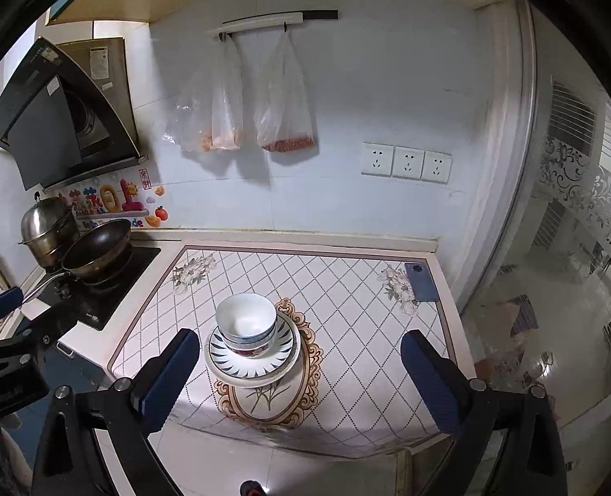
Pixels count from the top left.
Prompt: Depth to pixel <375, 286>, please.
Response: Its depth is about 65.6 centimeters.

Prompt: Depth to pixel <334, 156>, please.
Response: Its depth is about 64.2 centimeters.

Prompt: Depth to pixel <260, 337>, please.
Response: Its depth is about 40.6 centimeters.

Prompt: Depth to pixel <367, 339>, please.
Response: Its depth is about 52.3 centimeters.

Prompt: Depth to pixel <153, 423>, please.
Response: Its depth is about 5.8 centimeters.

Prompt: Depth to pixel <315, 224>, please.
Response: Its depth is about 78.5 centimeters.

